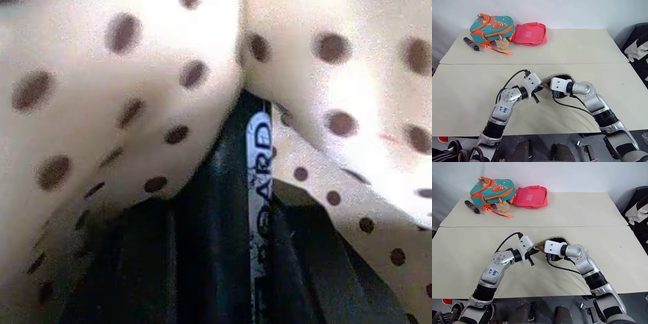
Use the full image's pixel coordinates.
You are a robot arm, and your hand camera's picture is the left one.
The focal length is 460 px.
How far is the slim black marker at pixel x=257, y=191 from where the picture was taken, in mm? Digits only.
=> 78
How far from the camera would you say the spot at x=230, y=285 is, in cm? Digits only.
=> 7.8
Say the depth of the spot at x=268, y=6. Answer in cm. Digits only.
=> 6.5
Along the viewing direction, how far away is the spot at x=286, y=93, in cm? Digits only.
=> 7.5
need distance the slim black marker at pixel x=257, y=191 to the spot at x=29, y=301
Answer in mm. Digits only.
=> 43
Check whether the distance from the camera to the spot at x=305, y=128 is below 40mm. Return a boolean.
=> False
